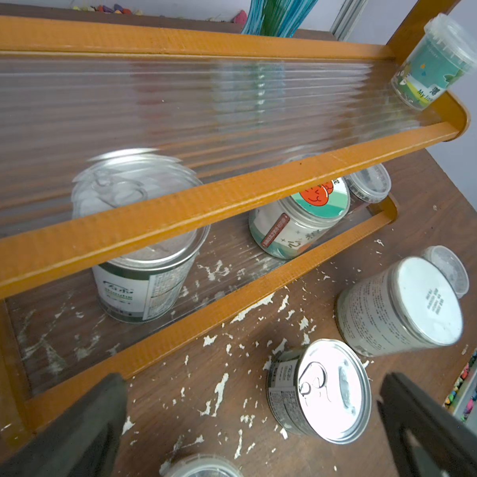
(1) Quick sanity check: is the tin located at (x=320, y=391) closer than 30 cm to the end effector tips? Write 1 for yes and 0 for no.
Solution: 1
